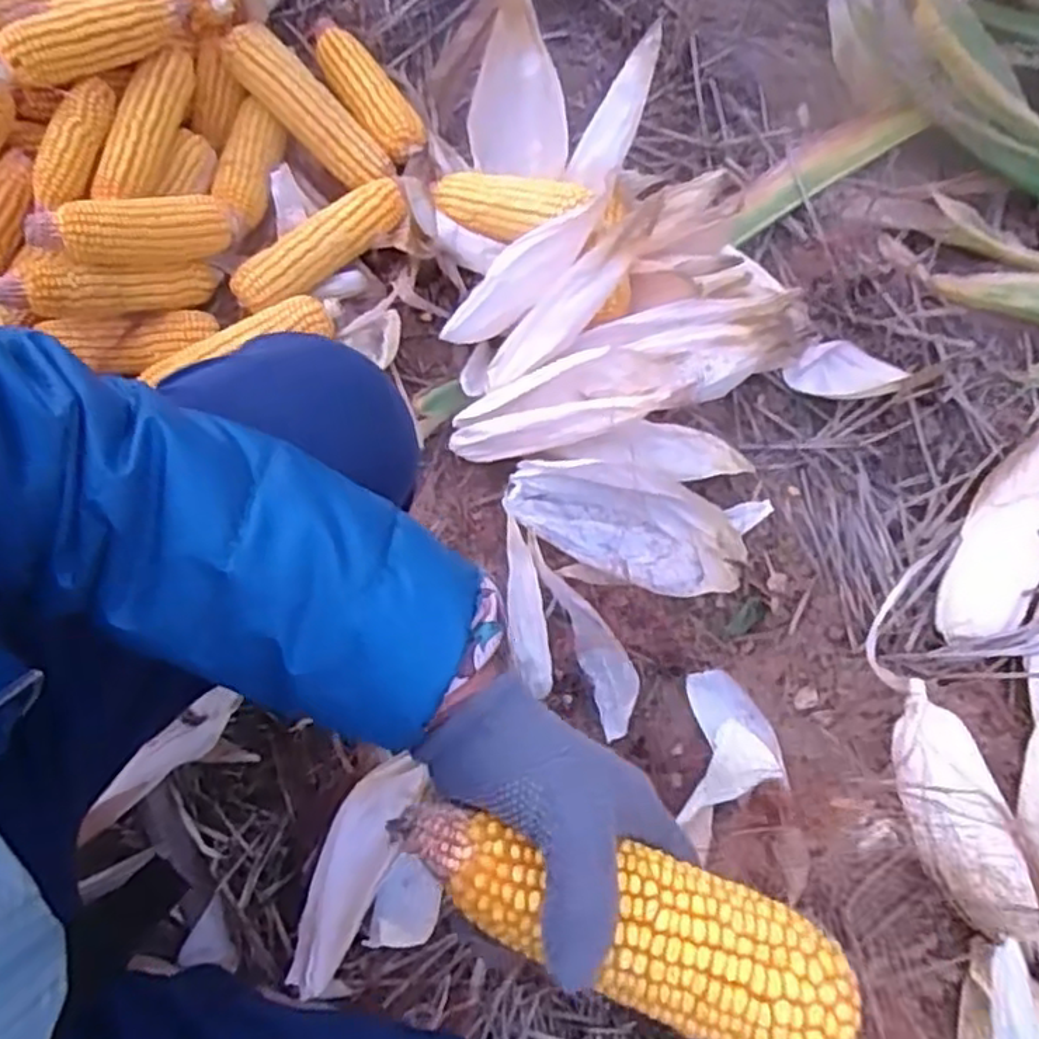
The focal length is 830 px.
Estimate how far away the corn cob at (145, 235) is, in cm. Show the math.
Opposite edges: (28, 237), (240, 228)
Physical span ≈ 19.6 cm
Span in the image = √((240 - 28)² + (237 - 228)²) = 212 px
Depth = focal length · physical span / span in the image = 830 · 19.6 / 212 = 76.7 cm
